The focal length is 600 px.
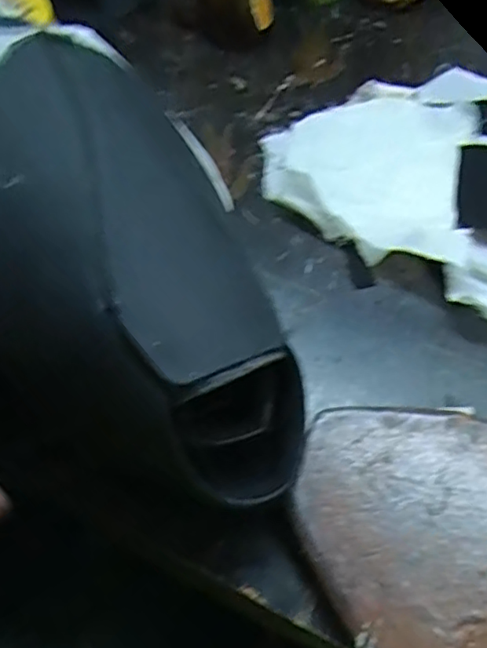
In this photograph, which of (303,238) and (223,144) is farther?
(223,144)

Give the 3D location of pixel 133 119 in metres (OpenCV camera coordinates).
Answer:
(-0.058, -0.110, 0.338)

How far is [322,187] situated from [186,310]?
22.0 cm

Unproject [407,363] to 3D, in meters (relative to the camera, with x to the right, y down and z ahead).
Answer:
(0.115, 0.028, 0.409)

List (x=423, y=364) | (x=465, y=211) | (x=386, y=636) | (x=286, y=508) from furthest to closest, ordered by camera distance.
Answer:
1. (x=465, y=211)
2. (x=423, y=364)
3. (x=286, y=508)
4. (x=386, y=636)

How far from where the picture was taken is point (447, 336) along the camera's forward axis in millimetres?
418

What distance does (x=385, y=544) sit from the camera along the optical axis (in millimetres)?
324

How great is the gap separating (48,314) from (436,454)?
0.232 m

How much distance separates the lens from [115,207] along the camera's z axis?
12.19 inches

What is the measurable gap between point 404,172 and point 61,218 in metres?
0.303

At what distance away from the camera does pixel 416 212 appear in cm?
46.0

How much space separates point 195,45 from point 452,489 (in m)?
0.484

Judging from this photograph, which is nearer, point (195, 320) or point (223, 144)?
point (195, 320)

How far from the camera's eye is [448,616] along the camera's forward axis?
0.299 metres

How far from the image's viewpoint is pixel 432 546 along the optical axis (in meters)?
0.321

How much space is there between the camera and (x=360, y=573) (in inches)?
12.42

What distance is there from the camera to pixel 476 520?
0.326 metres

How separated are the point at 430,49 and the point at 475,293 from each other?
0.324m

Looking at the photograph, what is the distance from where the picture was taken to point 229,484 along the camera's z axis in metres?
0.307

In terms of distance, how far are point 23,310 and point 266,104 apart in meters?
0.350

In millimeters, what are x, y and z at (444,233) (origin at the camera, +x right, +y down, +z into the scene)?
(150, -68, 439)

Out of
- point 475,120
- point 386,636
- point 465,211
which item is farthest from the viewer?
point 475,120

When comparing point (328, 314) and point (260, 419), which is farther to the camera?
point (328, 314)
